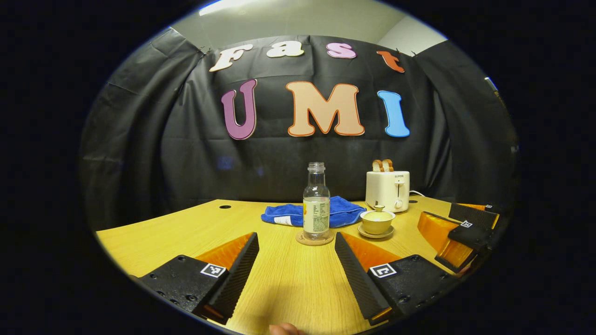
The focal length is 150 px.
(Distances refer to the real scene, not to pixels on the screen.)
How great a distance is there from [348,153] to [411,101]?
567 mm

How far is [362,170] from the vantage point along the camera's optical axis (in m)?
0.636

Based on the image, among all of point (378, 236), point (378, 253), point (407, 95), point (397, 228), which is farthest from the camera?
point (407, 95)

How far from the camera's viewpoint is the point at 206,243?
268mm

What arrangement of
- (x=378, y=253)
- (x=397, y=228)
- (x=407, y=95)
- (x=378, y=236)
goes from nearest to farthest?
(x=378, y=253)
(x=378, y=236)
(x=397, y=228)
(x=407, y=95)

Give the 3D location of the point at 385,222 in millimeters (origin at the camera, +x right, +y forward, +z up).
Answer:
(183, 256, -126)

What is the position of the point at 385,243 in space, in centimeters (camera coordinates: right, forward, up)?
(19.2, 24.9, -18.5)

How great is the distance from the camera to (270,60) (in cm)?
62.7

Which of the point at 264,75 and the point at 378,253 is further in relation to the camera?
the point at 264,75

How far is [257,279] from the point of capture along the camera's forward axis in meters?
0.169

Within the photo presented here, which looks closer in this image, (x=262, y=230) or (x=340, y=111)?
(x=262, y=230)

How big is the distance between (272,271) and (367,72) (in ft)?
3.264

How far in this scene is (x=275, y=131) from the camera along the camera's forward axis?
0.640 m

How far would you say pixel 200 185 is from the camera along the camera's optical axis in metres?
0.684

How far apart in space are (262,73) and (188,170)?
2.392 ft

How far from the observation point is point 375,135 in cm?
61.5

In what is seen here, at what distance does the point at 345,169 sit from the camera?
640 millimetres

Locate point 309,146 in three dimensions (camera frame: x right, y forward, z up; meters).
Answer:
(0.049, 0.638, 0.111)

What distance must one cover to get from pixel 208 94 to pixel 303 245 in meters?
0.918

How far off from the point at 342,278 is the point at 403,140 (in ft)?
2.380

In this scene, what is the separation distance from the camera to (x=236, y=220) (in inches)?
17.55

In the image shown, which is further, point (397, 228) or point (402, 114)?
point (402, 114)

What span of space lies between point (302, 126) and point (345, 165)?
27.1cm
